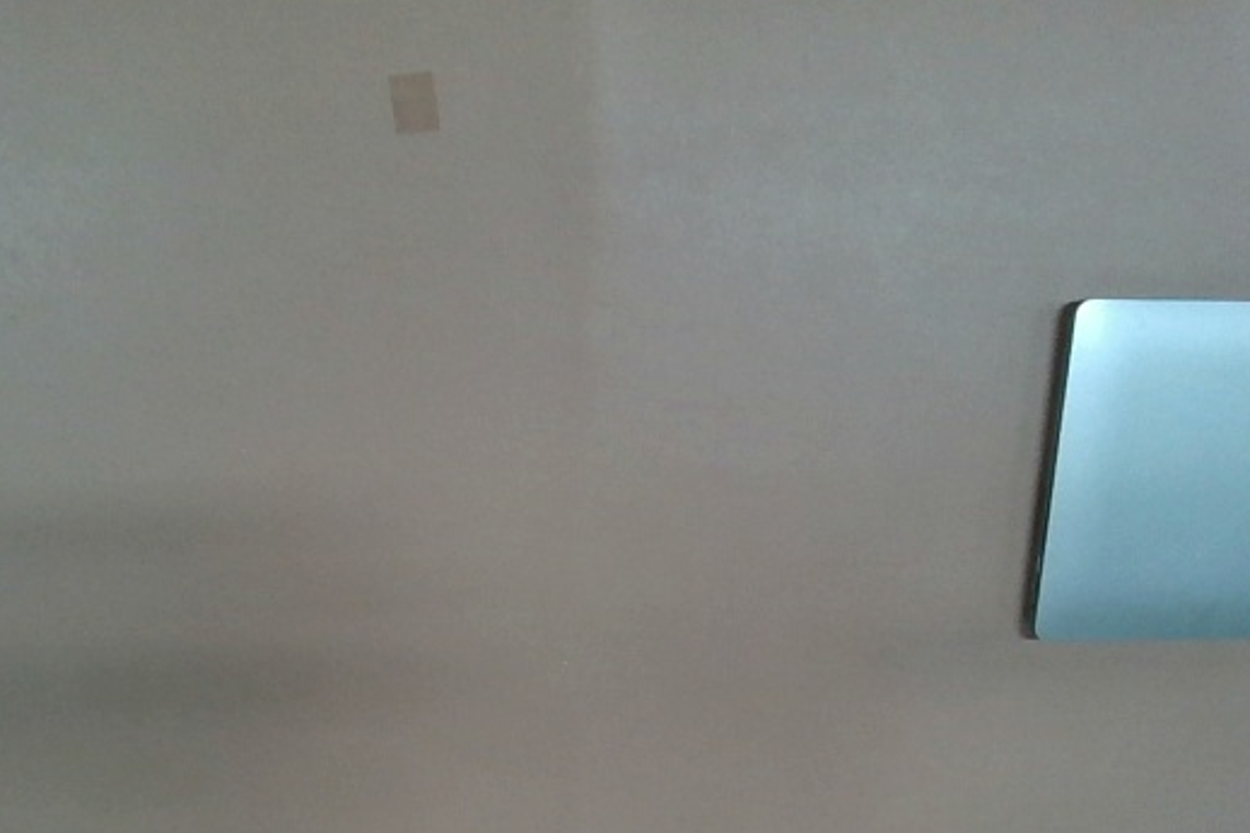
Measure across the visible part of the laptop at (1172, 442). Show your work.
Real span ≈ 21.2 cm
Edges: (1172, 300), (1172, 638)
Span in the image = 638 - 300 = 338 px
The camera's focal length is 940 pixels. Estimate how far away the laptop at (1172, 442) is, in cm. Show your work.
Depth = focal length · real span / span in the image = 940 · 21.2 / 338 = 59.0 cm
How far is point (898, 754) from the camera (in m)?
0.613
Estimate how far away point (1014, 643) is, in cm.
60.0
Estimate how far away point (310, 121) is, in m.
0.505
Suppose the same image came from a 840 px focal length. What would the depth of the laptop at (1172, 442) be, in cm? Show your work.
Depth = focal length · real span / span in the image = 840 · 21.2 / 338 = 52.7 cm
